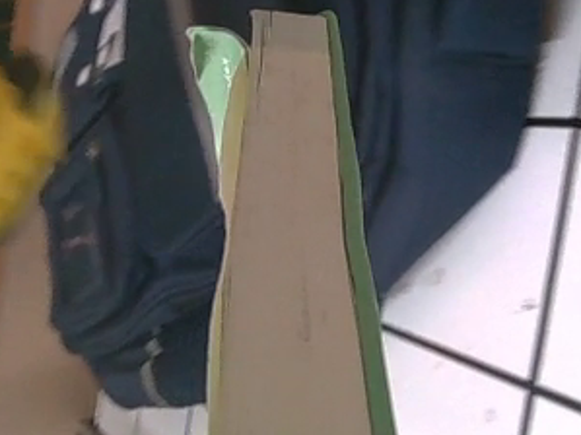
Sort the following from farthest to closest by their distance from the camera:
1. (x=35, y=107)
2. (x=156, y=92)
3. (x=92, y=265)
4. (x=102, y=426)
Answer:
1. (x=102, y=426)
2. (x=92, y=265)
3. (x=156, y=92)
4. (x=35, y=107)

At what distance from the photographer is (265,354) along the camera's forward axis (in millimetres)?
70

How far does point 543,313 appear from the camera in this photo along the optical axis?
0.285m

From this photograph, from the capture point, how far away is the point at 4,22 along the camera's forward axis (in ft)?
2.308

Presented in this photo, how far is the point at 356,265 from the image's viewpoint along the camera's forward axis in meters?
0.083

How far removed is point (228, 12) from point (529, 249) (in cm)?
18.4

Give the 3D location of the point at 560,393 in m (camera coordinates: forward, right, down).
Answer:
(0.274, 0.098, 0.064)

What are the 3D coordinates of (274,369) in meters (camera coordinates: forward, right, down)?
(0.069, -0.001, 0.014)

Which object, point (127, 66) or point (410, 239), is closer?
point (410, 239)

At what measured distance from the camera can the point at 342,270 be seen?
80mm

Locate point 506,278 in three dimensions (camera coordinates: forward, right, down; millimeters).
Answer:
(302, 86, 24)

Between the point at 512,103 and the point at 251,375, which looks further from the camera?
the point at 512,103

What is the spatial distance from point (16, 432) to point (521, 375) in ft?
1.973

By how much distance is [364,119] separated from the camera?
30.6 cm

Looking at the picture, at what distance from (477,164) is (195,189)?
0.481 feet

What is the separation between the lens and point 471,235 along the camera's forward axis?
32.2 cm

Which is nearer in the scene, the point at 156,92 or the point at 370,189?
the point at 370,189

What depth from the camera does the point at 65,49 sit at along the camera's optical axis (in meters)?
0.643

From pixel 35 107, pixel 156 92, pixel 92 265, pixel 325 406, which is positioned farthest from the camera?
pixel 92 265

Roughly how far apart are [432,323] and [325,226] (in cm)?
26.3

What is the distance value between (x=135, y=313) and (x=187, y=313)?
44 millimetres

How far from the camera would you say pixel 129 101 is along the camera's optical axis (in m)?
0.452

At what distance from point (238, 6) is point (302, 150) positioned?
289 mm
